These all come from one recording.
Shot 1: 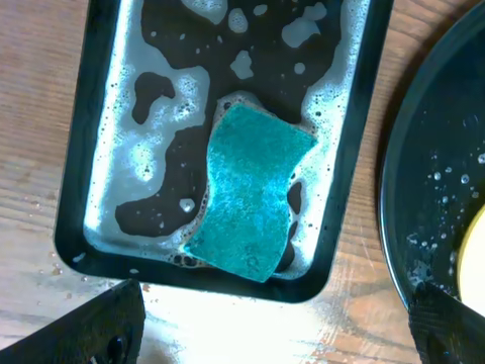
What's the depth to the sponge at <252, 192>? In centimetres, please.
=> 23.3
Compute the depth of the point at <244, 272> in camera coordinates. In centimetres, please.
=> 24.2
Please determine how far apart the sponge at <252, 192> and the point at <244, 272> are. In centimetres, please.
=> 6.0
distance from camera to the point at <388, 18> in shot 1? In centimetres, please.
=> 23.4
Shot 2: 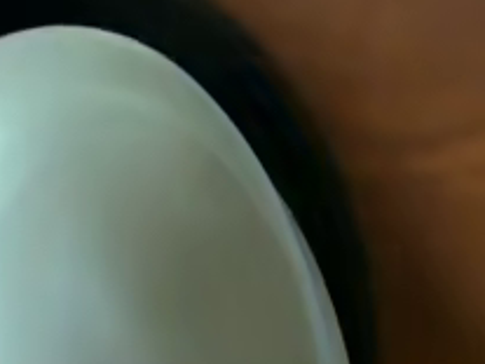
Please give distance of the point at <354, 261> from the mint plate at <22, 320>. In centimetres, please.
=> 17.2
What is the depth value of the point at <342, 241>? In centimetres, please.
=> 29.3
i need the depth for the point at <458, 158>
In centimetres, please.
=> 33.7
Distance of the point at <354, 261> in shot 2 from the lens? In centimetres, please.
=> 29.6
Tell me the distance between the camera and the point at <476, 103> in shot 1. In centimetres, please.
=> 25.5
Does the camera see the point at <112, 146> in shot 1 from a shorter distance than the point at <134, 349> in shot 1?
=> no
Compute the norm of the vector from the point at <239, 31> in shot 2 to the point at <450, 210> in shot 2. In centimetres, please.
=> 11.9
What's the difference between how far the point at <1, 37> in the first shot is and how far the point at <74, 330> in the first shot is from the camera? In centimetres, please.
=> 17.3
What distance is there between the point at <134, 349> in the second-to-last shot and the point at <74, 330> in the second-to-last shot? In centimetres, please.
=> 3.3
